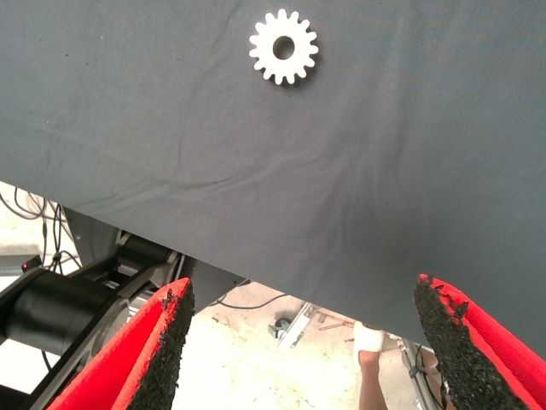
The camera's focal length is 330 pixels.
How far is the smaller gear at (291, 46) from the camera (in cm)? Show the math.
Real size ≈ 4.8 cm
Edges: (255, 46), (316, 46)
Apparent size = 316 - 255 = 61 px
Depth = focal length * real size / apparent size = 330 * 4.8 / 61 = 26.0 cm
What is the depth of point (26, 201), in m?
1.305
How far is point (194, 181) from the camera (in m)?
0.308
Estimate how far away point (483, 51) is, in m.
0.259
